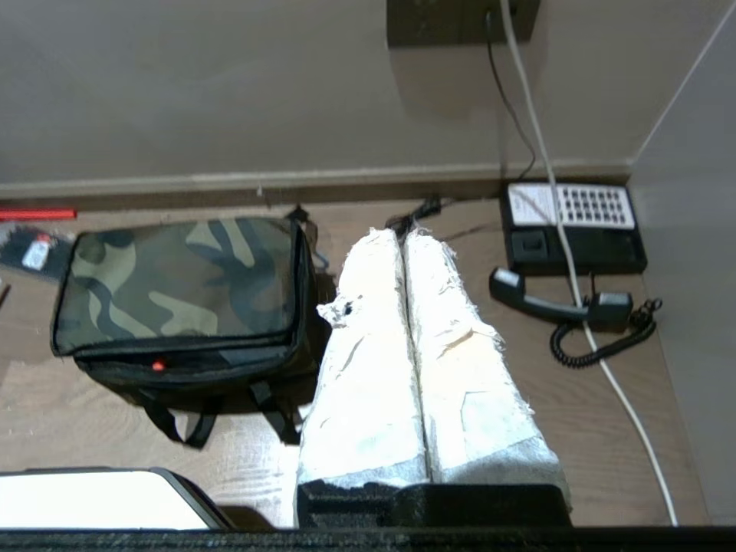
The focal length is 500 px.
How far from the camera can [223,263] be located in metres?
0.666

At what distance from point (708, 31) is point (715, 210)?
0.222 m

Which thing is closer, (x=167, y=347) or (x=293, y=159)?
(x=167, y=347)

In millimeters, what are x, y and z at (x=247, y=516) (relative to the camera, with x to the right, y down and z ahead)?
(-169, 336, 685)

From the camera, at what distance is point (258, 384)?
0.643 meters

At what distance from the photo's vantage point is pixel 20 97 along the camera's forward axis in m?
0.701

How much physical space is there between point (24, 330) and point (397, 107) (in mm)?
722

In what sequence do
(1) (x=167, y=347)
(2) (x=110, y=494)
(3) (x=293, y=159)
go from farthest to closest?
(3) (x=293, y=159) > (1) (x=167, y=347) > (2) (x=110, y=494)

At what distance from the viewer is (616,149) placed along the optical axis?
2.668 feet

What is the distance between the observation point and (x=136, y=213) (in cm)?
92.5

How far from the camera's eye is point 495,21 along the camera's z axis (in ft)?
1.965

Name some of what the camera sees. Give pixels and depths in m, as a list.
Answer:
- black telephone (573, 230): 0.818 m

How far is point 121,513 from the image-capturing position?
1.500ft

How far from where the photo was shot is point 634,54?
65.0cm

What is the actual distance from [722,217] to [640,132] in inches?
8.56

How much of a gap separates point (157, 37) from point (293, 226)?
0.959ft

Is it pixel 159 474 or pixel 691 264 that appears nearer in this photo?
pixel 159 474

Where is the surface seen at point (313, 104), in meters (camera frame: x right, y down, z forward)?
(-0.080, -0.249, 0.721)
